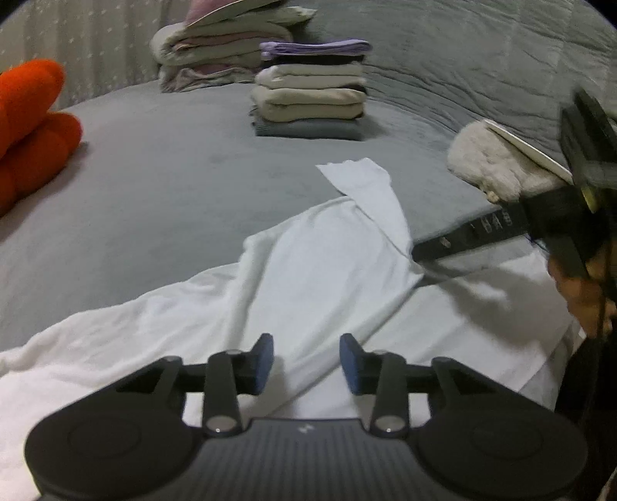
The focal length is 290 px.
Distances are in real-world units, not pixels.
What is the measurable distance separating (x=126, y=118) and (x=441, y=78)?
0.845 metres

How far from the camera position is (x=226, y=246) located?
0.253 m

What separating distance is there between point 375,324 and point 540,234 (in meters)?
0.131

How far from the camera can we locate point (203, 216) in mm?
284

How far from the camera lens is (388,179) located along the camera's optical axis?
15.03 inches

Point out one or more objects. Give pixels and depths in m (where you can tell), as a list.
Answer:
- orange plush pumpkin [31, 127]
- white long-sleeved garment [301, 278]: 0.233 m
- grey bedspread [174, 185]: 0.324 m

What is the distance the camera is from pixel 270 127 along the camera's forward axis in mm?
453

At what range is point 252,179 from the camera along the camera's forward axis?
1.130 ft

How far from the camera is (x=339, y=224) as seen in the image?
0.949 ft

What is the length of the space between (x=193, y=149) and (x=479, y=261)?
0.432 metres

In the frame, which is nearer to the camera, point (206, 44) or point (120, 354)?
point (120, 354)

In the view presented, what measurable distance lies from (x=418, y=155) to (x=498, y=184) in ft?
0.537

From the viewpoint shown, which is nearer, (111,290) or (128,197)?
(111,290)

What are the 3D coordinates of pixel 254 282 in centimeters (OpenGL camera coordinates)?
(-4.1, -0.8, -22.1)

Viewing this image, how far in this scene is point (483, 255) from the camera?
28.4cm

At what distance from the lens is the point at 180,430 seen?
2.12 inches

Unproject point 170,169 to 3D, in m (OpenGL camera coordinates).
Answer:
(-0.191, 0.143, -0.354)

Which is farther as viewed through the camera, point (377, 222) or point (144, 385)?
point (377, 222)
